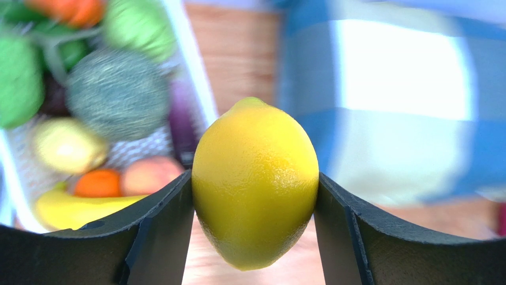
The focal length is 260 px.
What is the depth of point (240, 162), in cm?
10.9
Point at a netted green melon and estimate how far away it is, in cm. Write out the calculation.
Position in the image: (118, 100)
Edge pixels: (115, 141), (121, 50)
Span in pixels = √((121 − 115)² + (141 − 50)²) = 91 px
Actual span ≈ 11.4 cm
Depth = focal length × actual span ÷ span in pixels = 260 × 11.4 ÷ 91 = 32.6 cm
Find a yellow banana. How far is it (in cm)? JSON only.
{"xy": [65, 211], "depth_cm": 27.8}
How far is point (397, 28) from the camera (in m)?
0.40
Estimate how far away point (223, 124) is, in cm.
12.1
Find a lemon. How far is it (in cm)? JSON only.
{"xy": [255, 170], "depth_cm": 10.7}
